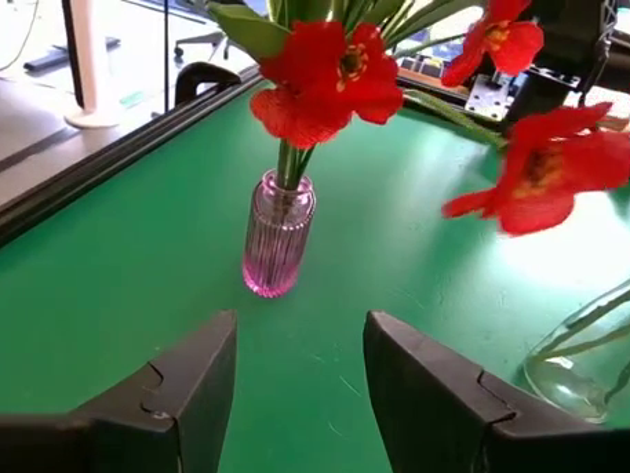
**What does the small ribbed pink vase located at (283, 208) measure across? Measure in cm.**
about 4.0 cm

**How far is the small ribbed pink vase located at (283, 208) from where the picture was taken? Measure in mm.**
about 292 mm

